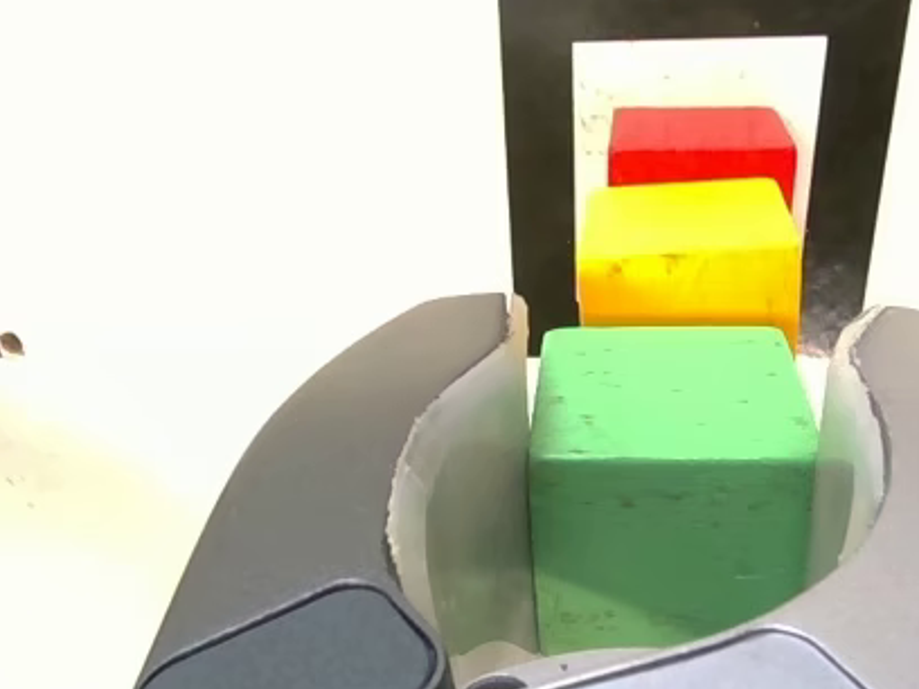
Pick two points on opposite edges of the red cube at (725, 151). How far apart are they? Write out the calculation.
Actual size ≈ 4.1 cm
Edge pixels: (610, 138), (796, 159)
Apparent size = √((796 − 610)² + (159 − 138)²) = 187 px
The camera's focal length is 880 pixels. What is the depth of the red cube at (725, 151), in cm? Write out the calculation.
Depth = focal length × actual size / apparent size = 880 × 4.1 / 187 = 19.3 cm
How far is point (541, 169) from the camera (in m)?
0.225
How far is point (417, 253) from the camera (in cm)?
24.1
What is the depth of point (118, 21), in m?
0.222
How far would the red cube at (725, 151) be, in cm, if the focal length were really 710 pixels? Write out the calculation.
Depth = focal length × actual size / apparent size = 710 × 4.1 / 187 = 15.6 cm
